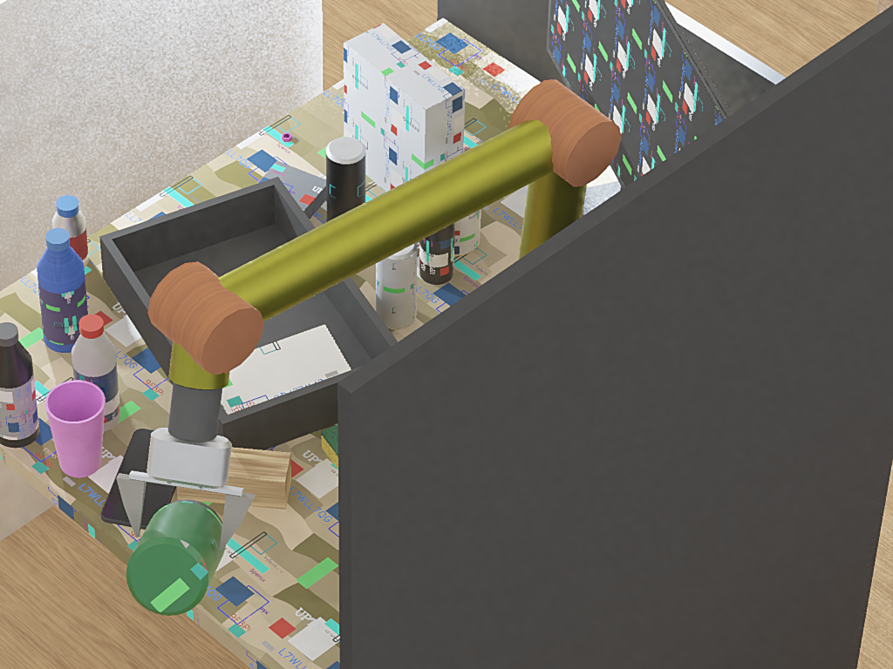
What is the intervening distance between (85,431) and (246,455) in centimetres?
20.1

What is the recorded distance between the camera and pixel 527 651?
394.1cm

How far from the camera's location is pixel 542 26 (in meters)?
4.513

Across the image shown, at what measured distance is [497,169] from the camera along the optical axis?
11.618ft

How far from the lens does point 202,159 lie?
16.160ft

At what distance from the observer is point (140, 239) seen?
425.8 cm

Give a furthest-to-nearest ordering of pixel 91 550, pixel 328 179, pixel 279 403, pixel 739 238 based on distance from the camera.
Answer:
pixel 91 550 > pixel 328 179 > pixel 279 403 > pixel 739 238

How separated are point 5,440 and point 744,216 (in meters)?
0.990

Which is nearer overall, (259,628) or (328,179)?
(259,628)

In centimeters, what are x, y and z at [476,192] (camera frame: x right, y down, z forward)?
(3.3, -15.6, 353.4)

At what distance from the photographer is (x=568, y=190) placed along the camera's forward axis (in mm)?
3617

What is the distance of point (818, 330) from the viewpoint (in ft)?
13.325

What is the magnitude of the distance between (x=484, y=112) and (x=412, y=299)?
17.33 inches

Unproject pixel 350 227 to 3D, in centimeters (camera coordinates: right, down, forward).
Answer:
(-10.4, -11.6, 349.1)

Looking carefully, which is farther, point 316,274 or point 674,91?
point 674,91

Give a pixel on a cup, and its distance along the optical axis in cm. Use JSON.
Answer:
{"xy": [77, 426], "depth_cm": 395.1}

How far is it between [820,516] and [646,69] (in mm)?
707

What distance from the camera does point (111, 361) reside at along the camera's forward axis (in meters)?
4.016

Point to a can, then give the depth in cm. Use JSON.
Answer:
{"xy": [344, 176], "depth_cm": 427.7}
